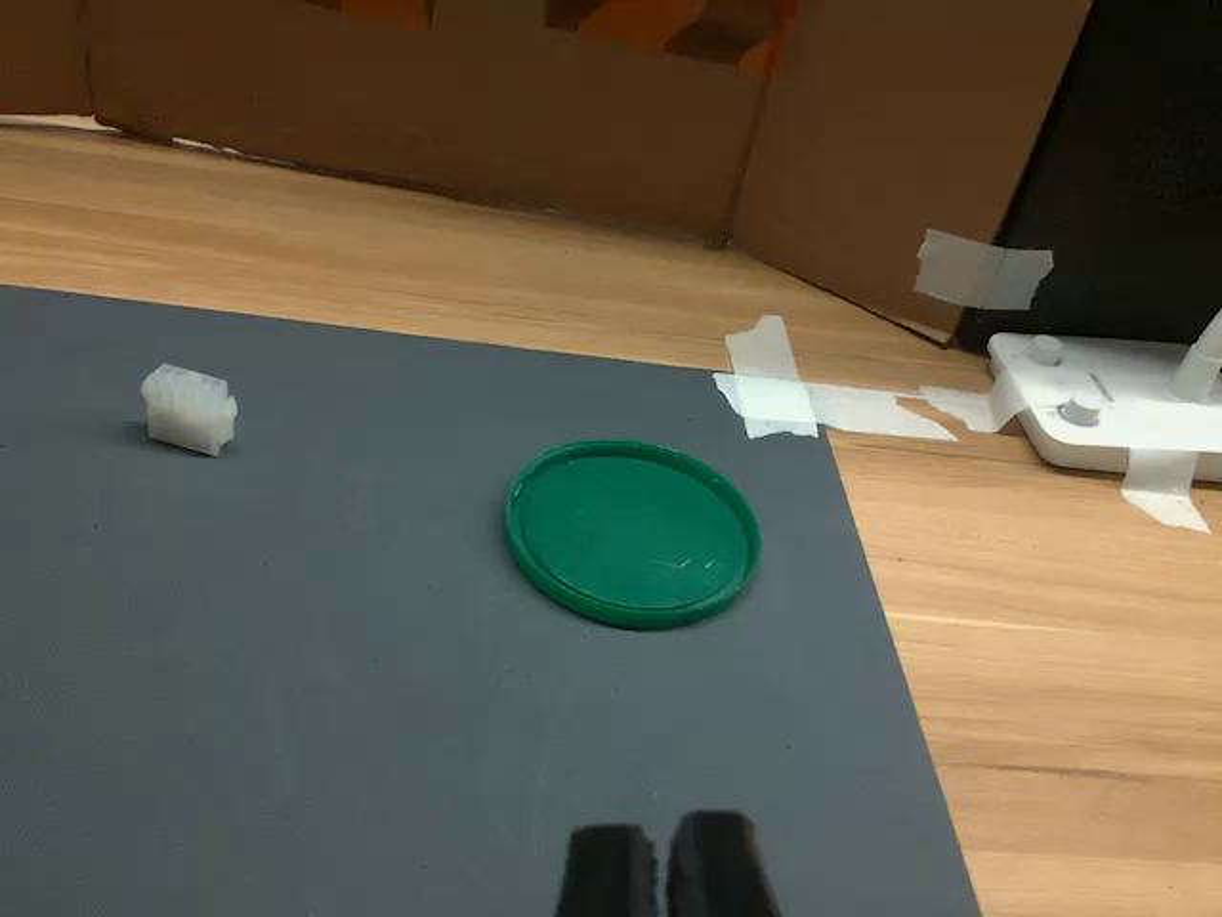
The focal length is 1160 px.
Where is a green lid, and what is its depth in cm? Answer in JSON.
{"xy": [634, 532], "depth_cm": 39.6}
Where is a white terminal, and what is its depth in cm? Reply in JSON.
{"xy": [191, 409], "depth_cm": 38.4}
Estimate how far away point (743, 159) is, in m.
0.567
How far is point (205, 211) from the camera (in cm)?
52.2
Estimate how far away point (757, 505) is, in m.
0.425
